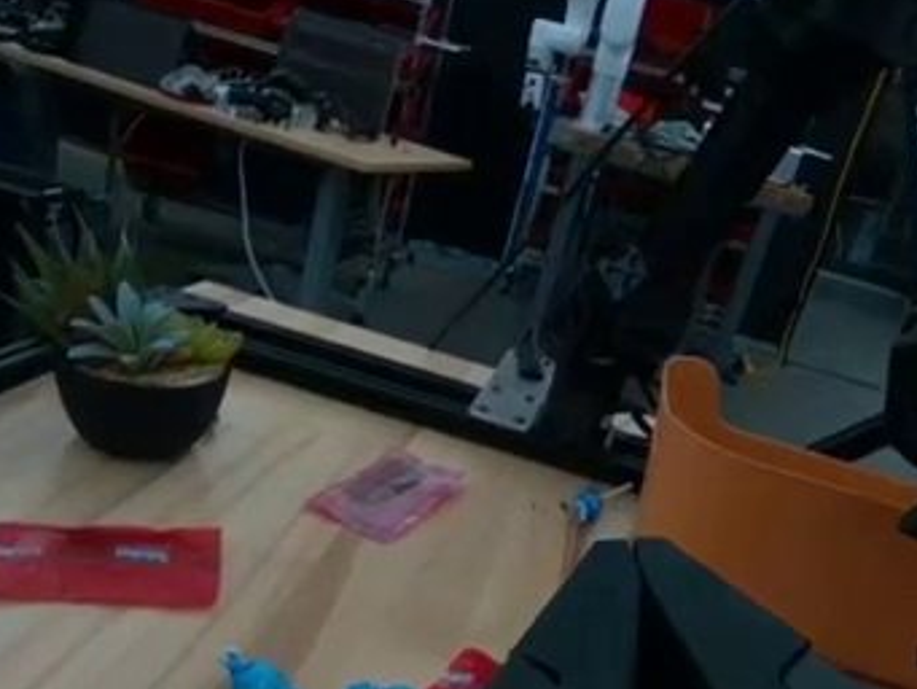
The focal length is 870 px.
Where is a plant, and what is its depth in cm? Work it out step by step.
Location: (133, 337)
Opposite edges: (121, 373), (141, 297)
Size in pixels = sqrt((141 - 121)^2 + (373 - 297)^2) = 79 px
Physical size ≈ 4.5 cm
Depth = focal length * physical size / size in pixels = 870 * 4.5 / 79 = 49.6 cm
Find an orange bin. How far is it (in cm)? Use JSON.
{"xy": [770, 512], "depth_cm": 47.4}
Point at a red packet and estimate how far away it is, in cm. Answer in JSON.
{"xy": [71, 566], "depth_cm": 42.5}
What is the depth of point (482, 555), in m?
0.538
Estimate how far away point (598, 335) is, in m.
0.645
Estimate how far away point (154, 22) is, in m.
2.508
